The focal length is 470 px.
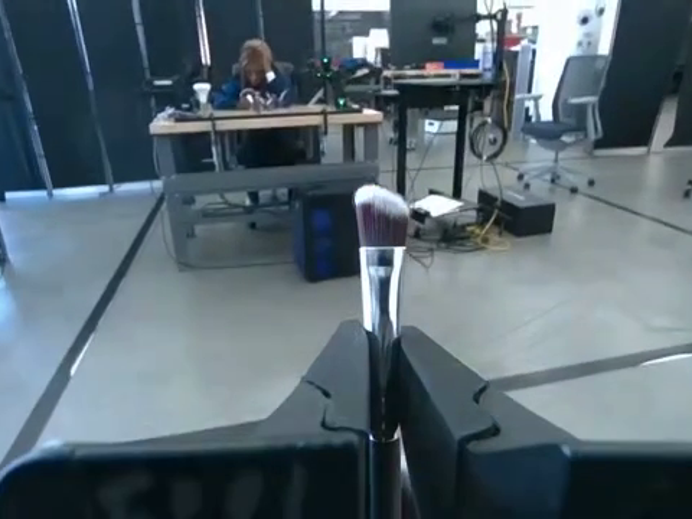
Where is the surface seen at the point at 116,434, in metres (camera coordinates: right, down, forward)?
(-0.734, 0.559, 1.471)

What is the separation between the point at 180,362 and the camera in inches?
71.54

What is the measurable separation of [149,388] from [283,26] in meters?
3.146

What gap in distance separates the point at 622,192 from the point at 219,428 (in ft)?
11.783

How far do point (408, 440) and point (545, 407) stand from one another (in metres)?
1.645

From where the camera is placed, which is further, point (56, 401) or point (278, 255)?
point (278, 255)

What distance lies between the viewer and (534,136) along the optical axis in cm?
387.0

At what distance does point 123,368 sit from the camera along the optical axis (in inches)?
70.78

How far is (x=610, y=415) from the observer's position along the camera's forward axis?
58.41 inches

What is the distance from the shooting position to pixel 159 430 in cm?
148.0

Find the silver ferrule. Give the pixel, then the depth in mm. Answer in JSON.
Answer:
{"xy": [381, 291], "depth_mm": 103}

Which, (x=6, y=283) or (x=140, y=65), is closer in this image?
(x=6, y=283)

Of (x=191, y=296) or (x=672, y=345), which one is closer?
(x=672, y=345)

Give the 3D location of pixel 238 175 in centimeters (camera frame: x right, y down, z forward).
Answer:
(-57.8, -45.3, 251.4)

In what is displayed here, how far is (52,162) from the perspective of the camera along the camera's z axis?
13.365 feet

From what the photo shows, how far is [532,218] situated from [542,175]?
4.202ft

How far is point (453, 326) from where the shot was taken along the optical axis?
6.565 feet

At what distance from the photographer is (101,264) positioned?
275.1 centimetres
